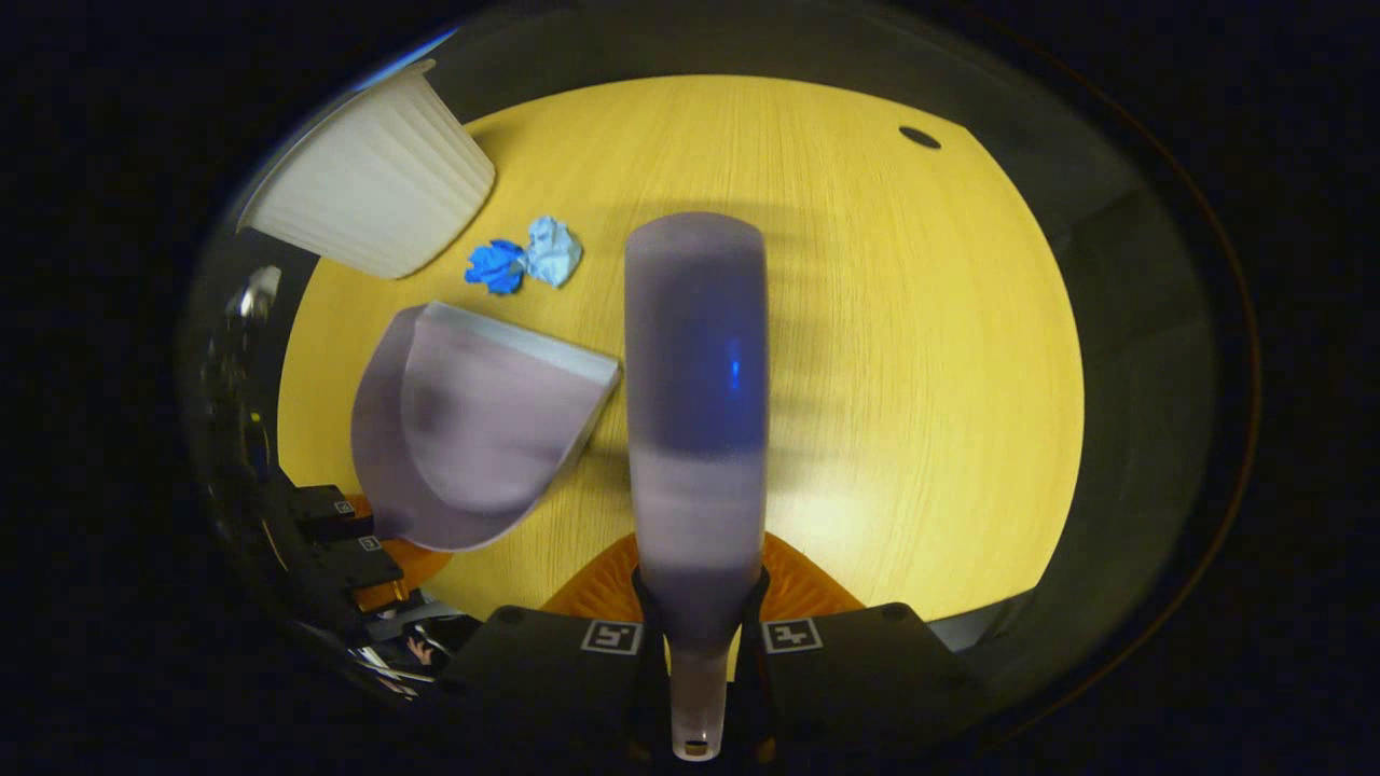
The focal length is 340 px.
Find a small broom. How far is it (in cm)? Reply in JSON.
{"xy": [695, 409], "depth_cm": 8.0}
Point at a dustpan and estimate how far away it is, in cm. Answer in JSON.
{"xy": [473, 430], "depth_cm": 20.8}
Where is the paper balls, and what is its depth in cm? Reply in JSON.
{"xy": [499, 267], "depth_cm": 19.3}
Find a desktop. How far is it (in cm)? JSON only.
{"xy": [915, 378], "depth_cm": 18.6}
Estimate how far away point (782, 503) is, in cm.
18.7
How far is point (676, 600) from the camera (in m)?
0.09
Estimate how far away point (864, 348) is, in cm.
19.2
